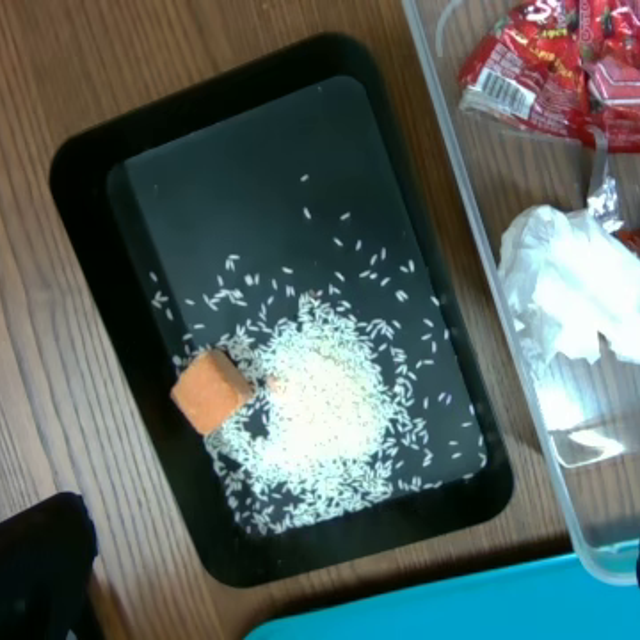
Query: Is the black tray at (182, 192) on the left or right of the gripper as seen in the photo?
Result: left
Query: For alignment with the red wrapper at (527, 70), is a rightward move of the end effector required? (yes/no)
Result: Yes.
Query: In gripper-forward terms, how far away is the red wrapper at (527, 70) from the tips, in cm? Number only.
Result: 25.7
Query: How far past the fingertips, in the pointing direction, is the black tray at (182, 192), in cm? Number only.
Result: 26.7
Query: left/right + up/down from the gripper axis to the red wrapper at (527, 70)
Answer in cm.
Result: right 8.3, then up 5.8
